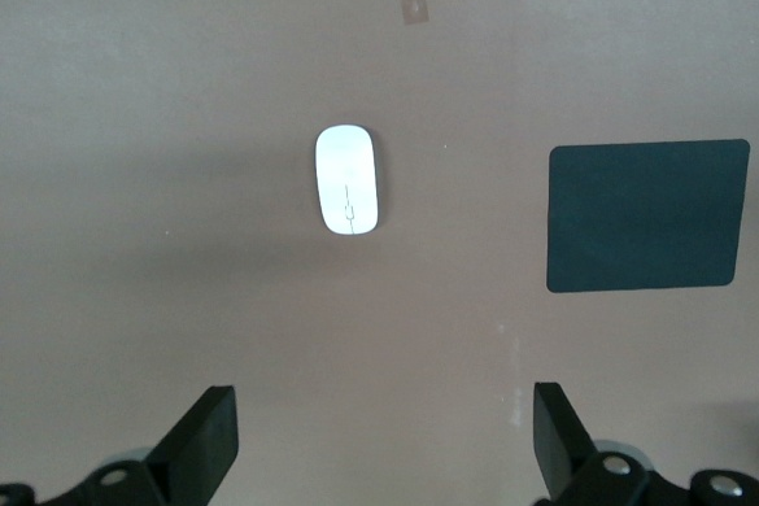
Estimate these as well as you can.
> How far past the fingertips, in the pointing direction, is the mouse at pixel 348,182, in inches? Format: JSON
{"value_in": 13.9}
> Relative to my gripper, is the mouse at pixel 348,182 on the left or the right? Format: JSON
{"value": "left"}
